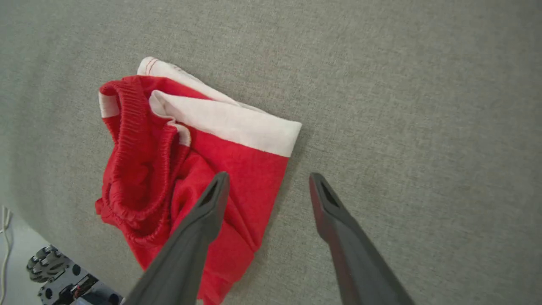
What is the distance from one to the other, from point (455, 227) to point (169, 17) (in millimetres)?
319

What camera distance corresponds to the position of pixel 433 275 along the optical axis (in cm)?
14.6

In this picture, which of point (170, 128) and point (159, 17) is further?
point (159, 17)

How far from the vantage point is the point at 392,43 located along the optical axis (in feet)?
0.562

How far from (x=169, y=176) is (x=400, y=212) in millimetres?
174

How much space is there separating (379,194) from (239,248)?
111 millimetres

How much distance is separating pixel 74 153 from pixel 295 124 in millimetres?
240

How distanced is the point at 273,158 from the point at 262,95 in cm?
6.1

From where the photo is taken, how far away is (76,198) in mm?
219

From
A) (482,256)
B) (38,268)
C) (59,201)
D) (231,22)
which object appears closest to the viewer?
(482,256)

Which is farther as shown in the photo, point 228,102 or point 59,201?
point 59,201

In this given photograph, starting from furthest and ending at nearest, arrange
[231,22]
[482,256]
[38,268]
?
[38,268], [231,22], [482,256]

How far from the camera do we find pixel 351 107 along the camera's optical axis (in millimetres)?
168

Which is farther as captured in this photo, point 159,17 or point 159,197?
point 159,17

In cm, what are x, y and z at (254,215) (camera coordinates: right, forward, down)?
(-1.1, 15.7, 4.8)

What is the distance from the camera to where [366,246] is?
0.223 ft

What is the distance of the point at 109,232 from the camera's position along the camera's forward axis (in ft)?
0.684

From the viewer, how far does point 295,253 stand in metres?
0.166

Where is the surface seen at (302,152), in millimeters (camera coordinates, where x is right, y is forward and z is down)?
(27, 169, 1)

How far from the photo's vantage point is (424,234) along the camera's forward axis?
14.9 cm

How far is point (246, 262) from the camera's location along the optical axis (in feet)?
0.498

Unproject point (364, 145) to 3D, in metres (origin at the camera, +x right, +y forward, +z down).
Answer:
(0.074, 0.162, -0.005)

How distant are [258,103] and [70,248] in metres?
0.274
